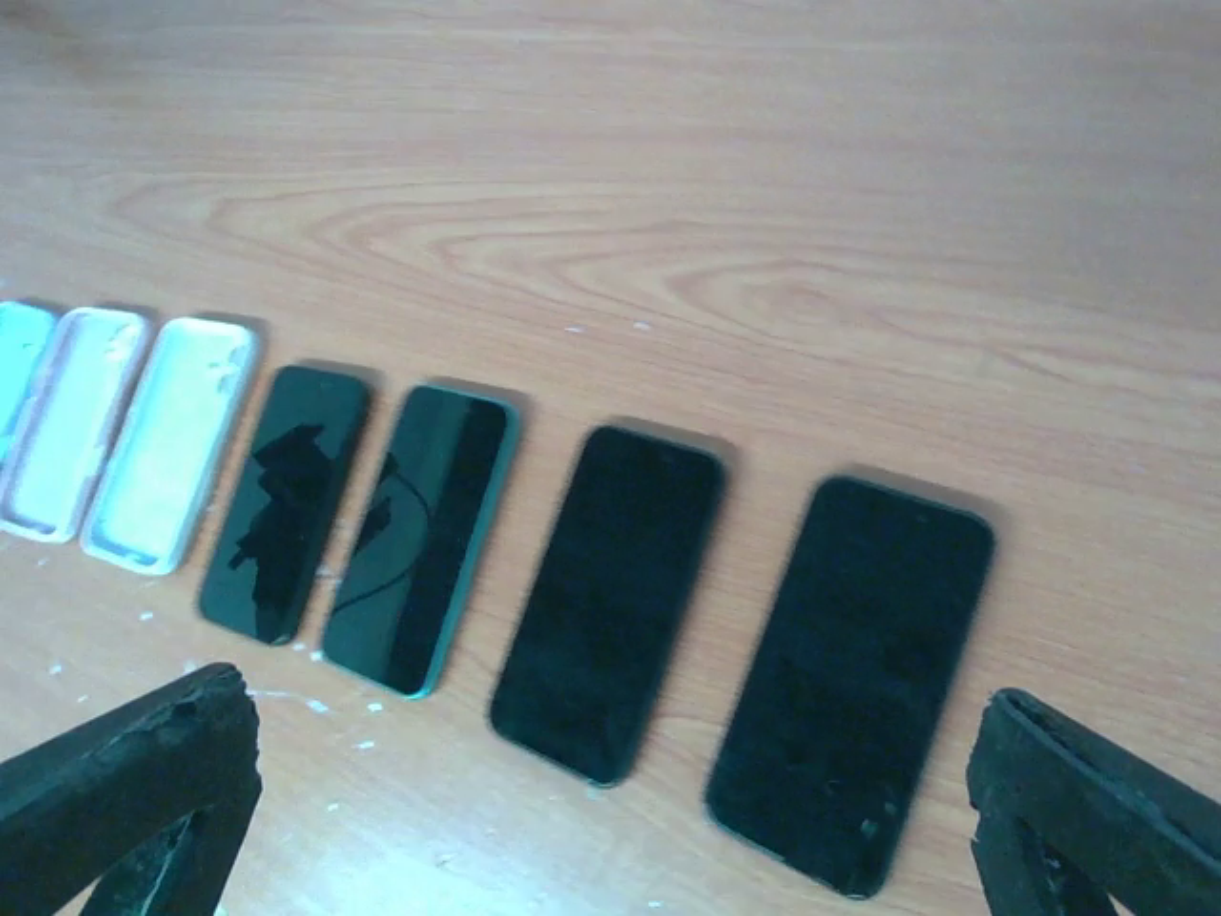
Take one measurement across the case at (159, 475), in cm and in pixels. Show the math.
Physical span ~ 15.6 cm
Edge pixels: (124, 568), (218, 322)
Span in pixels = sqrt((218 - 124)**2 + (568 - 322)**2) = 263 px
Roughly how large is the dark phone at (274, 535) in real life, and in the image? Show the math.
Physical span ~ 14.5 cm
Edge pixels: (242, 632), (328, 373)
Span in pixels = sqrt((328 - 242)**2 + (632 - 373)**2) = 273 px
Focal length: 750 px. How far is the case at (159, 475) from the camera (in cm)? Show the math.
Distance = focal length * physical span / span in pixels = 750 * 15.6 / 263 = 44.5 cm
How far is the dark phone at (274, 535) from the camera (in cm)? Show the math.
Distance = focal length * physical span / span in pixels = 750 * 14.5 / 273 = 39.8 cm
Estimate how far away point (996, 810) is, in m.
0.086
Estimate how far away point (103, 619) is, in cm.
43.4
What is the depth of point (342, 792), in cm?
35.2
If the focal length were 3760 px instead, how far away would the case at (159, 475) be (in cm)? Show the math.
Distance = focal length * physical span / span in pixels = 3760 * 15.6 / 263 = 223.0 cm
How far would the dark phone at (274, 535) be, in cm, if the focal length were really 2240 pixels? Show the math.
Distance = focal length * physical span / span in pixels = 2240 * 14.5 / 273 = 119.0 cm
